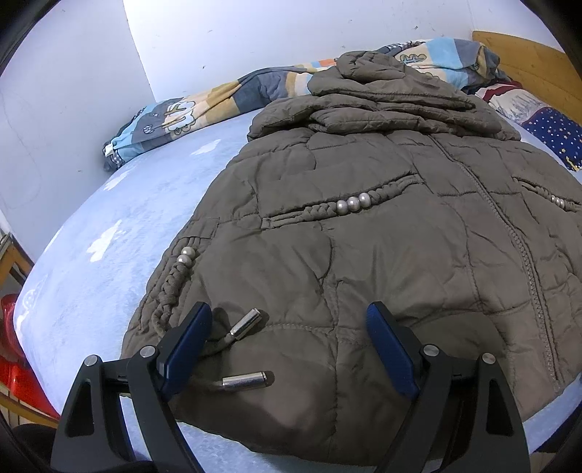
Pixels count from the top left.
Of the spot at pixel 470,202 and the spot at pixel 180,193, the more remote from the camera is the spot at pixel 180,193.
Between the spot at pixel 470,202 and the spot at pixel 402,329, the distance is 120 millimeters.
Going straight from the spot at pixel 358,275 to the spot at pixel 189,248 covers 119 millimeters.
